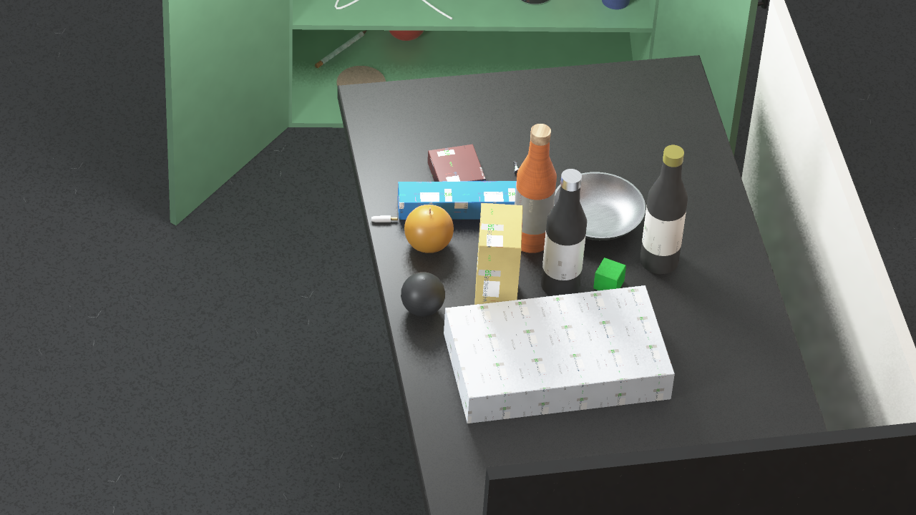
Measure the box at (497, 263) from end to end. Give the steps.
Physical size ≈ 14.6 cm
Endpoints: (495, 302), (502, 205)
Size in pixels = sqrt((502 - 495)^2 + (302 - 205)^2) = 97 px
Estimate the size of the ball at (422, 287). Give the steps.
Physical size ≈ 6.6 cm
Endpoints: (422, 272), (422, 316)
Size in pixels = 316 - 272 = 44 px
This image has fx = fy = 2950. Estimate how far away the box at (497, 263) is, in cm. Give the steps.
Depth = focal length * physical size / size in pixels = 2950 * 14.6 / 97 = 444.0 cm
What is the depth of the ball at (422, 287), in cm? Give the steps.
Depth = focal length * physical size / size in pixels = 2950 * 6.6 / 44 = 442.5 cm
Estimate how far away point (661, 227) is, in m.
4.453
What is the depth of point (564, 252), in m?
4.407
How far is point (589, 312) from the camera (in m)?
4.384
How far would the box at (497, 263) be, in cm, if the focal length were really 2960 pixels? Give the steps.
Depth = focal length * physical size / size in pixels = 2960 * 14.6 / 97 = 445.5 cm
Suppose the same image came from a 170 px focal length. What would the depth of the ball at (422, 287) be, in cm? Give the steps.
Depth = focal length * physical size / size in pixels = 170 * 6.6 / 44 = 25.5 cm
